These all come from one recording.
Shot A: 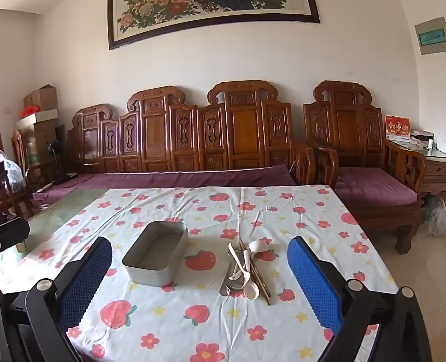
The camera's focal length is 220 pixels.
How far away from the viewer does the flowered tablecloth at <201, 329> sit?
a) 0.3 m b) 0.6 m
a
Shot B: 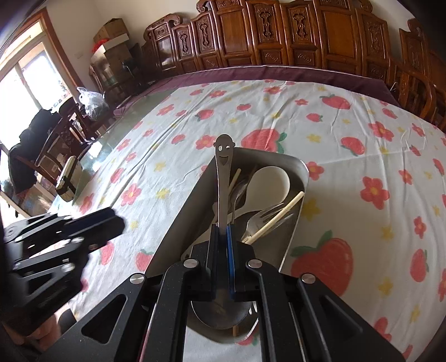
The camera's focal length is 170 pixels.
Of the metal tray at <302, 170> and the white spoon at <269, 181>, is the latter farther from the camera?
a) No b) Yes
b
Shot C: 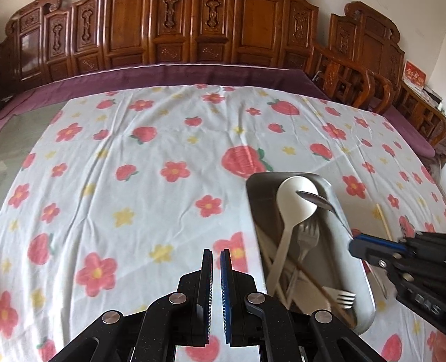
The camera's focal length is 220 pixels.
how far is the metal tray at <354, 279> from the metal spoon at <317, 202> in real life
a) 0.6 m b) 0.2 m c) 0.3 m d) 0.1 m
d
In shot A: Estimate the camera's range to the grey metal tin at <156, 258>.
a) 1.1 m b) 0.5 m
b
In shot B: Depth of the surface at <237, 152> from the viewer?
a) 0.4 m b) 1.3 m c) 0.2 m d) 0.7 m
c
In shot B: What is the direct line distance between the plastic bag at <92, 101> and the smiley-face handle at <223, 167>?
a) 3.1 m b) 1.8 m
b
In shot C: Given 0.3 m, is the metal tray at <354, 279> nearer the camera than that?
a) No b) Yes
b
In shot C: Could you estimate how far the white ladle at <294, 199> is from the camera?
0.3 m
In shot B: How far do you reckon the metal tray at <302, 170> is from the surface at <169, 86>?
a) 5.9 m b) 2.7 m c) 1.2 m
c
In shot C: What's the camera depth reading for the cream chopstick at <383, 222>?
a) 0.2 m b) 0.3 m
b
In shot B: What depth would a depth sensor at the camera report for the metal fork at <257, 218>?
0.2 m
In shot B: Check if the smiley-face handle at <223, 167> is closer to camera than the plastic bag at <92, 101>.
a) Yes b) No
a
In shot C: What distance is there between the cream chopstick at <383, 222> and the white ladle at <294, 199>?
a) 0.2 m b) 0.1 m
a
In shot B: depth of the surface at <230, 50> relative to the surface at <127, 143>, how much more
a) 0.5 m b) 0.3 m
a
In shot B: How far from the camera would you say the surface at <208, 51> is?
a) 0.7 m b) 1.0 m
b
